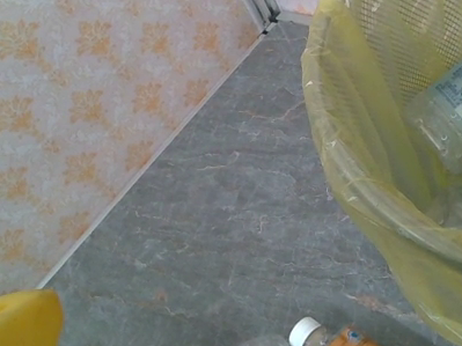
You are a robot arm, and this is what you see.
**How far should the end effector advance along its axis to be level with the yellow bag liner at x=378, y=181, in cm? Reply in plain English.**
7.3 cm more.

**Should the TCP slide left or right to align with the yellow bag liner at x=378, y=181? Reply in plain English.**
right

